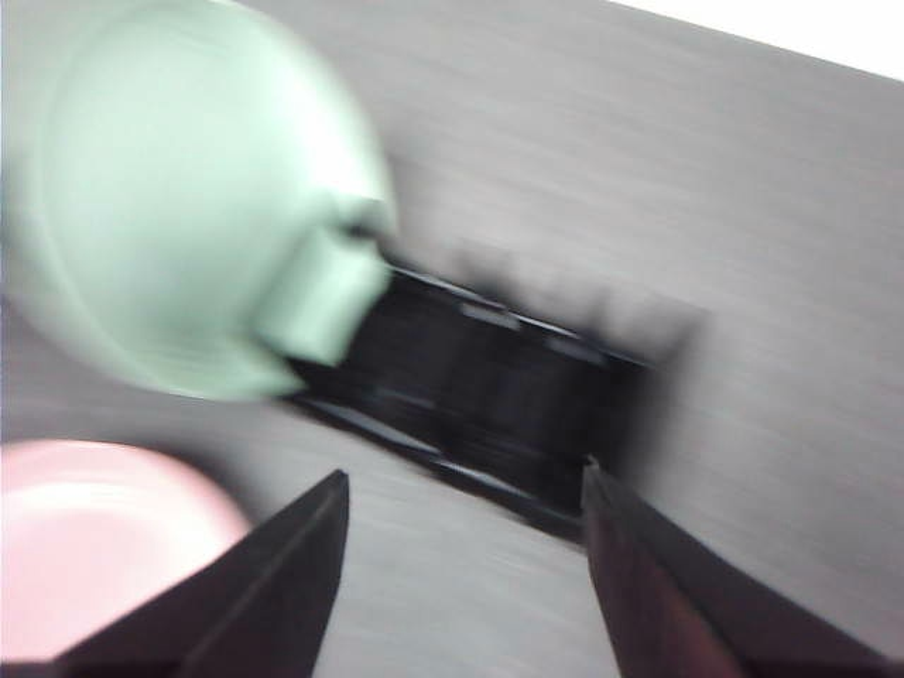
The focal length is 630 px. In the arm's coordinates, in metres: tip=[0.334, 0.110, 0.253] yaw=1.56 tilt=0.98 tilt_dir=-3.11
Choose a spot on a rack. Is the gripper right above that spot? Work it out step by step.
Rack: at (496, 383)
Spot straight below the gripper: (483, 665)
Error right in the image ≈ 0.008 m
Error up in the image ≈ 0.140 m
Image right, in the arm's axes = (cos(yaw), sin(yaw)) = (cos(1.56), sin(1.56)) = (0.011, 1.000)
Image up, in the arm's axes = (-sin(yaw), cos(yaw)) = (-1.000, 0.011)
Move = error right × image right + error up × image up = 0.008 × (0.011, 1.000) + 0.140 × (-1.000, 0.011) = (-0.140, 0.010) m
Target = tip + move = (0.334, 0.110) + (-0.140, 0.010) = (0.194, 0.120) m
Length of the move = √((-0.140)² + 0.010²) = 0.140 m
Lined up (within 0.02 m)? 0.140 ≥ 0.02, so no
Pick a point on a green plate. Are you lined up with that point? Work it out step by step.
Green plate: at (168, 198)
Spot straight below the gripper: (483, 665)
Error right in the image ≈ -0.160 m
Error up in the image ≈ 0.200 m
Image right, in the arm's axes = (cos(yaw), sin(yaw)) = (cos(1.56), sin(1.56)) = (0.011, 1.000)
Image up, in the arm's axes = (-sin(yaw), cos(yaw)) = (-1.000, 0.011)
Move = error right × image right + error up × image up = -0.160 × (0.011, 1.000) + 0.200 × (-1.000, 0.011) = (-0.202, -0.158) m
Target = tip + move = (0.334, 0.110) + (-0.202, -0.158) = (0.132, -0.048) m
Length of the move = √((-0.202)² + (-0.158)²) = 0.256 m
Lined up (within 0.02 m)? 0.256 ≥ 0.02, so no
